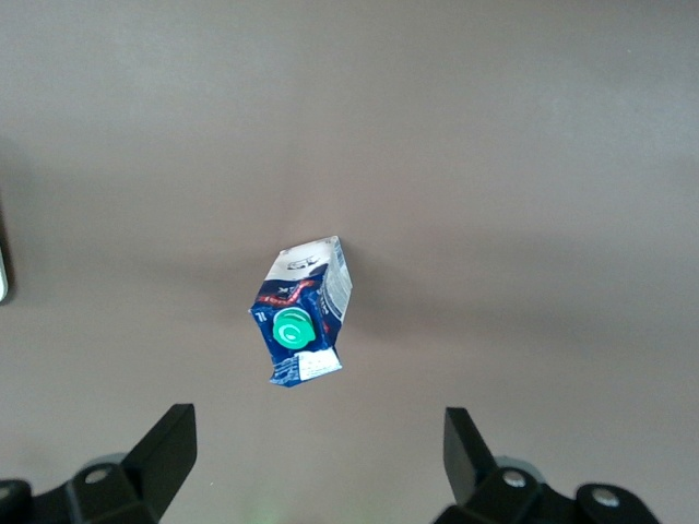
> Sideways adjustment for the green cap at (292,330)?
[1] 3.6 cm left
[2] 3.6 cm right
1
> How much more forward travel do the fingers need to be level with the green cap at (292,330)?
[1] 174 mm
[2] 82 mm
1
